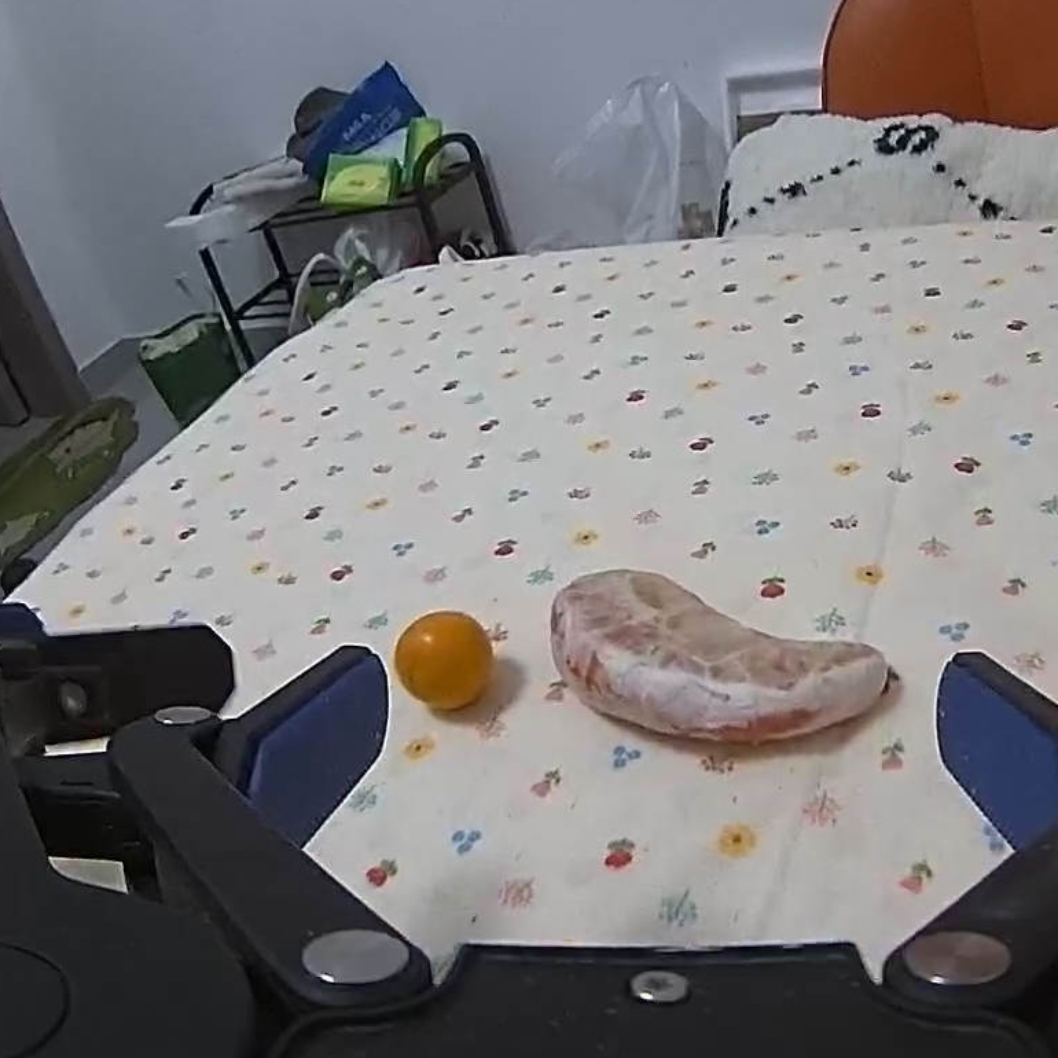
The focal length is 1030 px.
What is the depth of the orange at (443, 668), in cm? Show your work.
Real size ≈ 2.6 cm
Opposite edges: (443, 612), (443, 711)
Size in pixels = 711 − 612 = 99 px
Distance = focal length × real size ÷ size in pixels = 1030 × 2.6 ÷ 99 = 27.1 cm
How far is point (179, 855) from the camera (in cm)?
6.5
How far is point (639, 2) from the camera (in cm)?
167.4
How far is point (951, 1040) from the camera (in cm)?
5.0
